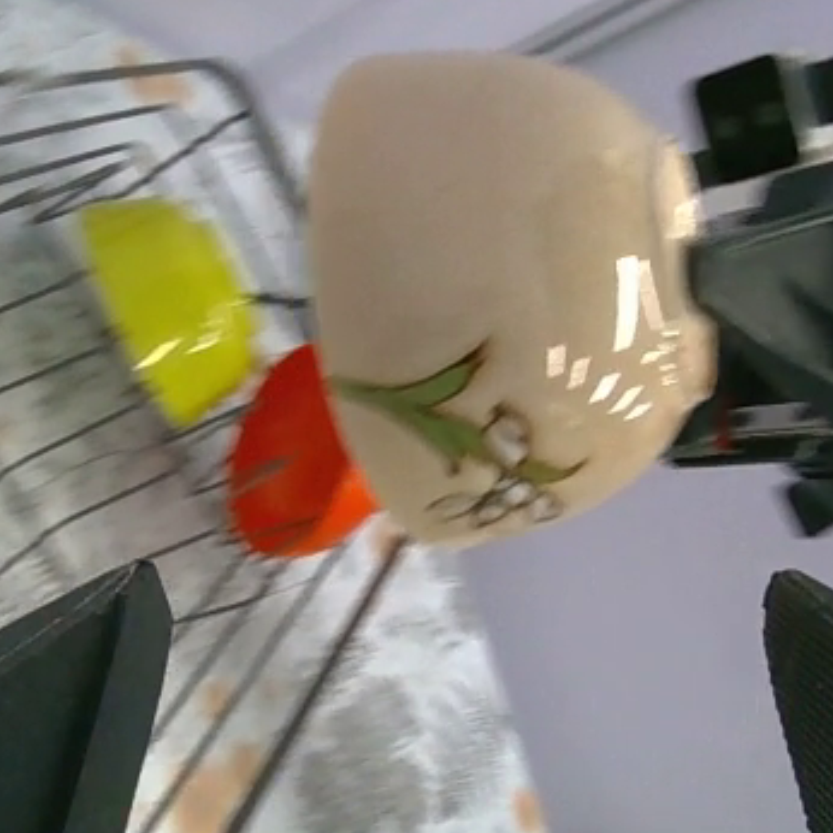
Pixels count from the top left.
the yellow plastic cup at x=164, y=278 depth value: 450 millimeters
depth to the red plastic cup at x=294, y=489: 511 millimeters
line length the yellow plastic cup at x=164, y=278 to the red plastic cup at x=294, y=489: 122 millimeters
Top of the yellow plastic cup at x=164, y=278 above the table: 101 millimeters
